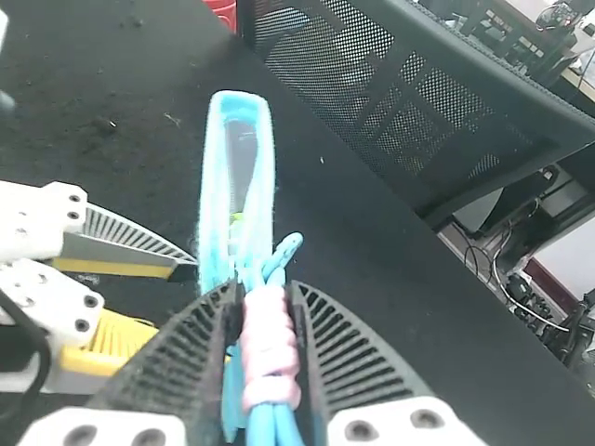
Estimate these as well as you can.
The distance from the camera to the point at (x=381, y=82) is 51.4 centimetres.
Of the point at (x=585, y=428) and the point at (x=541, y=252), the one nearer the lens is the point at (x=585, y=428).
distance from the point at (x=52, y=321) to the point at (x=449, y=85) is roughly 44.2 centimetres
In this image, the depth of the point at (x=52, y=321) is roughly 13.9 centimetres.
From the lens, the point at (x=449, y=85) is about 45.8 centimetres away.
The point at (x=135, y=255) sits 20.2 centimetres from the camera.
The camera is separated from the point at (x=92, y=367) by 14.4 centimetres.
